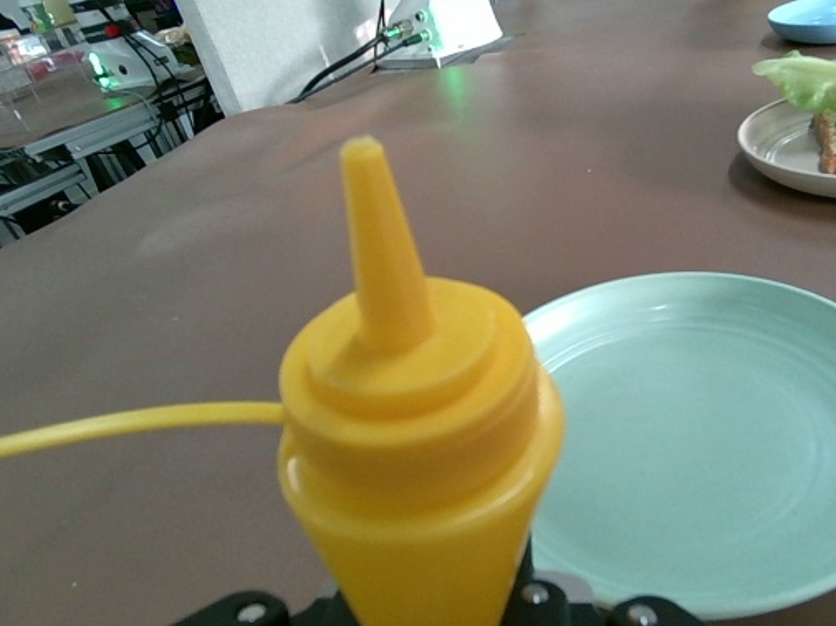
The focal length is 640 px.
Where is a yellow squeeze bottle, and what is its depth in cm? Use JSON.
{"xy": [426, 423], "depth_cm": 7.9}
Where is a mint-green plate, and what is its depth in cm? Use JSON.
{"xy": [752, 447], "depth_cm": 26.7}
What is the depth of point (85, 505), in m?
0.33
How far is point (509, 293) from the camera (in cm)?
41.9
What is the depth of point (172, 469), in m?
0.34
